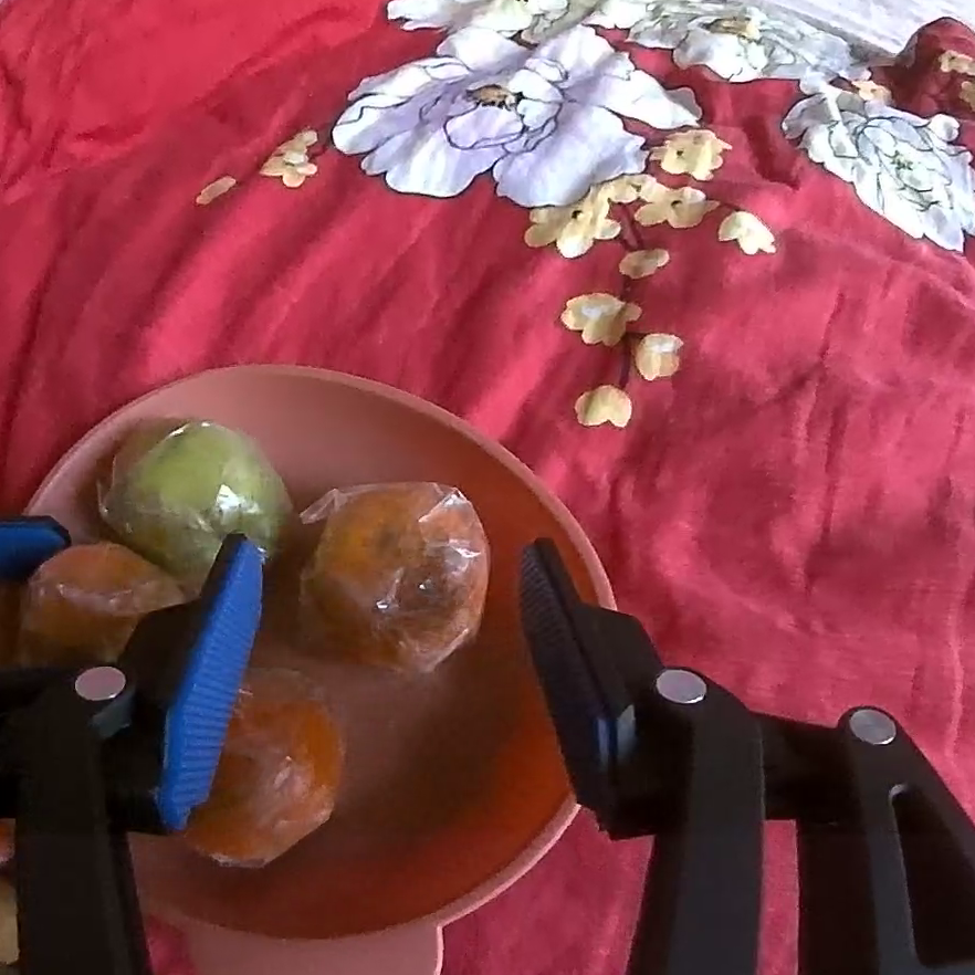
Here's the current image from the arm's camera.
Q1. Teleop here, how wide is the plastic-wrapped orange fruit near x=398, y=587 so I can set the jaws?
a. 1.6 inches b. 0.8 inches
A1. a

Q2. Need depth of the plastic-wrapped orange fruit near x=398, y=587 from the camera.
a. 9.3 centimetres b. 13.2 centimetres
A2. b

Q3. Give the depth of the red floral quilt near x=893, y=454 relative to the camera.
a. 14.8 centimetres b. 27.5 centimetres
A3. a

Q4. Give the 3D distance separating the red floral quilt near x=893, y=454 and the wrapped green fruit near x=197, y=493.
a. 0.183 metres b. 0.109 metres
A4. a

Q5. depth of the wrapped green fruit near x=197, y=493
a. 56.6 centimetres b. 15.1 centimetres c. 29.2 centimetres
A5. b

